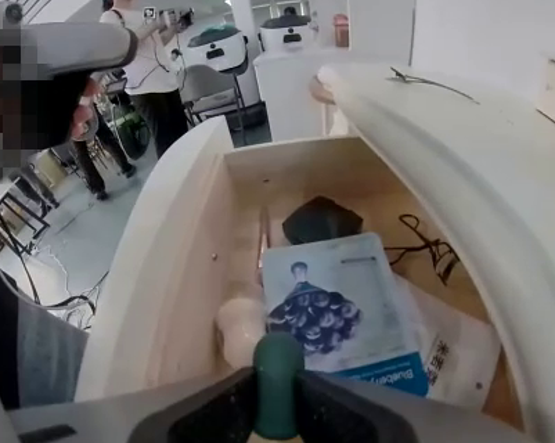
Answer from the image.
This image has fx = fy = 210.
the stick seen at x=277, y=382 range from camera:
8.3 cm.
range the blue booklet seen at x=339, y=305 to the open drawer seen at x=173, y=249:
13.0 cm.
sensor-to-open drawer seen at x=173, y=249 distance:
12.7 cm.
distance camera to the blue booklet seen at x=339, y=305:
15.2 cm.
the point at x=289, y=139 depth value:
95.7 cm.
